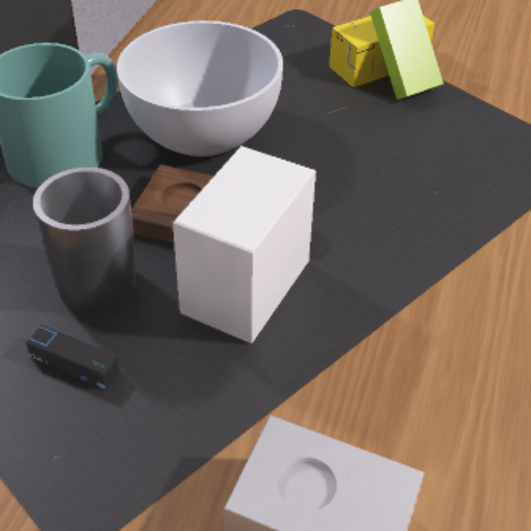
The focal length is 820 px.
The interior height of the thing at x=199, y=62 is 6.7cm.
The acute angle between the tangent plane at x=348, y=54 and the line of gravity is 0 deg.
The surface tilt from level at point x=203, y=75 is 58 deg.
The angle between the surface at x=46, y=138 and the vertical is 0 deg.
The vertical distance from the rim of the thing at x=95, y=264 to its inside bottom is 7.8cm.
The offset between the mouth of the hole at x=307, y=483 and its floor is 0.5cm.
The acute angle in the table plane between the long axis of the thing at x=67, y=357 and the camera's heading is 67 deg.
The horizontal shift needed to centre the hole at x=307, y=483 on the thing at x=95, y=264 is 23.9cm.
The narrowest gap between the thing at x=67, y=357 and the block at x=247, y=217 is 6.3cm.
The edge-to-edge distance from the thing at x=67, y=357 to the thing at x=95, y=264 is 3.0cm.
